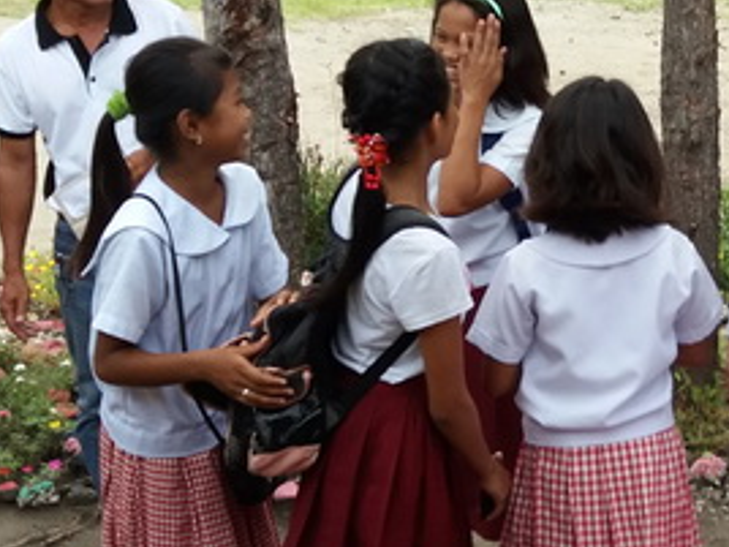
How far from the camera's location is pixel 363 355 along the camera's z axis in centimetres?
307

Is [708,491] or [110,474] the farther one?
[708,491]

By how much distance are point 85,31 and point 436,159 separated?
137 centimetres

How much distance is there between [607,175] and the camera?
121 inches

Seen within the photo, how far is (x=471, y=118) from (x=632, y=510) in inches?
34.9

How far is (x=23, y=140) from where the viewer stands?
4.63 meters

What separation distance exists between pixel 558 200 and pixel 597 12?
10.3 metres

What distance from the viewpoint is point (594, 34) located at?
12.3m

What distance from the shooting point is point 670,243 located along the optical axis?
3.21 m

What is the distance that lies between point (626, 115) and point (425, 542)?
84 cm

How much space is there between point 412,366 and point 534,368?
274 mm

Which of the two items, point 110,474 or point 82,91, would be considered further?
point 82,91

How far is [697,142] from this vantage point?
5563 mm

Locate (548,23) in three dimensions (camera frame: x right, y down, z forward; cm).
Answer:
(134, -184, 1267)

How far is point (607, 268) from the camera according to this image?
3.16 m

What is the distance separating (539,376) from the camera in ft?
10.5

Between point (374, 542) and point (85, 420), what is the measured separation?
5.79 ft

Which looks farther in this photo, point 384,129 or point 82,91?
point 82,91

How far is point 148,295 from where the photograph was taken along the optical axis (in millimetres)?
3232

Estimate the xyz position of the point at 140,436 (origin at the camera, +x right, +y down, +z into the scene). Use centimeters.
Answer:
(-41, 30, 337)

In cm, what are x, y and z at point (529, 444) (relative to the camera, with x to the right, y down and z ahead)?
(31, 32, 327)
